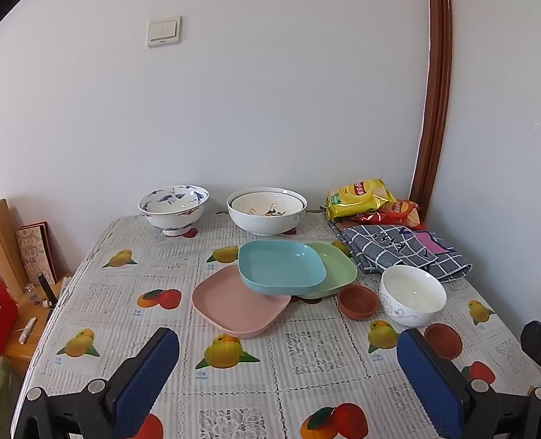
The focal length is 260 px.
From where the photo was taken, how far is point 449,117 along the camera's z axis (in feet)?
2.121

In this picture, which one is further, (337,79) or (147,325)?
(337,79)

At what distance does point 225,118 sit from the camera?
657mm

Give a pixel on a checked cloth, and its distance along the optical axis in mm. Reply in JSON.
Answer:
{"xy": [403, 250], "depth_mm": 532}

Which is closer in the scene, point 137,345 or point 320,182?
point 137,345

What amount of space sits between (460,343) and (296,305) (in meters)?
0.284

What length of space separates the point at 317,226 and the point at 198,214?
0.301m

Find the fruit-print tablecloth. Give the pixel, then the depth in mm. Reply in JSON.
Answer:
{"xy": [251, 384], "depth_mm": 280}

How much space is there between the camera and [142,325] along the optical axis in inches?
14.09

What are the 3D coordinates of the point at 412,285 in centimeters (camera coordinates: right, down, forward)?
(25.6, 11.3, 40.9)

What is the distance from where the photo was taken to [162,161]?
0.675 metres

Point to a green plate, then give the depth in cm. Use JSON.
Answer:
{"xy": [336, 266], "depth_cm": 50.3}

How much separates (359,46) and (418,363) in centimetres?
79.2

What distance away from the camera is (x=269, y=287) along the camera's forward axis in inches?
14.48

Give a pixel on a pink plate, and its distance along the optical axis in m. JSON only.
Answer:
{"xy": [234, 307], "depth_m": 0.400}

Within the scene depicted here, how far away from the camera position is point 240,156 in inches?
27.84

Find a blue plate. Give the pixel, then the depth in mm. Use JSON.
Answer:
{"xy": [278, 266], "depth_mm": 454}

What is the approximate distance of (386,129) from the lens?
28.47 inches

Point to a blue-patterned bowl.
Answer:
(173, 206)

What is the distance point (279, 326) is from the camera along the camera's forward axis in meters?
0.373

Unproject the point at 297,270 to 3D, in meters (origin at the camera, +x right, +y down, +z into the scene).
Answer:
(0.047, 0.087, 0.440)

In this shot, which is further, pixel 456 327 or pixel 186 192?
pixel 186 192

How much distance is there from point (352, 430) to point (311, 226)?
0.505 meters
